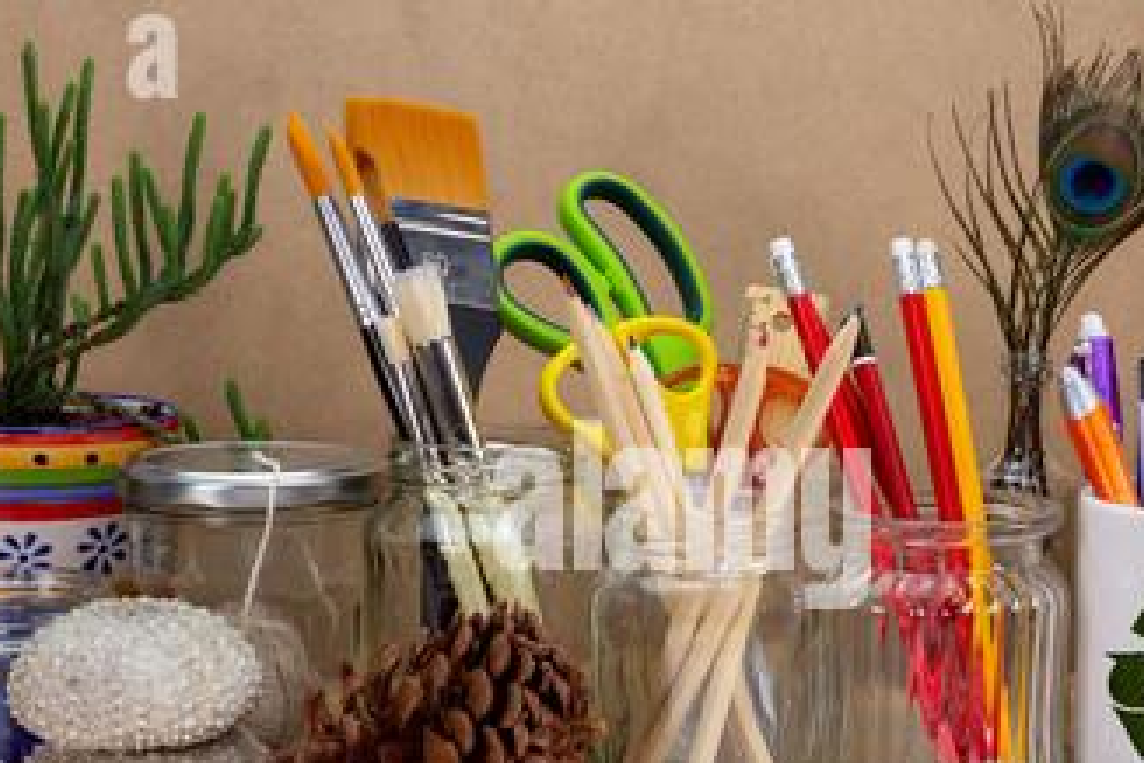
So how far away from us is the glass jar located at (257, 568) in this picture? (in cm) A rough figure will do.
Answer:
102
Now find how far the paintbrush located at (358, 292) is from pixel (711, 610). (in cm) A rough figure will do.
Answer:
14
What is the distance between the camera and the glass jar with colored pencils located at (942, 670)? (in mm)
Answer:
1002
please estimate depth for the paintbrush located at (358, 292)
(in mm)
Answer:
1004
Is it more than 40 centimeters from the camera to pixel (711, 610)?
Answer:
yes
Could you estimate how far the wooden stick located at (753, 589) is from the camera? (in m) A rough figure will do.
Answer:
0.98
